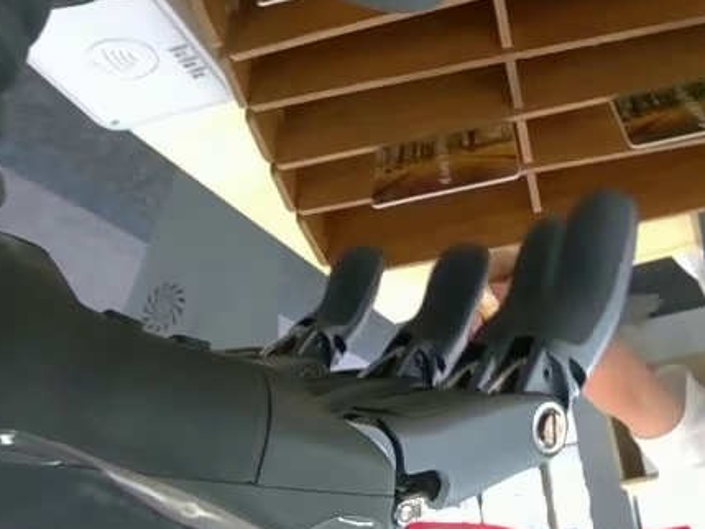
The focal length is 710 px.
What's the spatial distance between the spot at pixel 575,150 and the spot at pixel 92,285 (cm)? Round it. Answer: About 229 centimeters
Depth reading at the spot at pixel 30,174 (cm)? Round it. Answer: About 185 centimeters
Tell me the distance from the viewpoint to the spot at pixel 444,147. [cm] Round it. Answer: About 27 centimeters
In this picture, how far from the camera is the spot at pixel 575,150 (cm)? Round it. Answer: About 28 centimeters
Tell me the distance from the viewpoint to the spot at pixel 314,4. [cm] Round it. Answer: About 26 centimeters
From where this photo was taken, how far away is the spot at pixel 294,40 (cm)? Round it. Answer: About 26 centimeters
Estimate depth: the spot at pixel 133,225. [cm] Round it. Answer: About 208 centimeters
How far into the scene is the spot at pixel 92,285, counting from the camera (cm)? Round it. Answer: About 238 centimeters
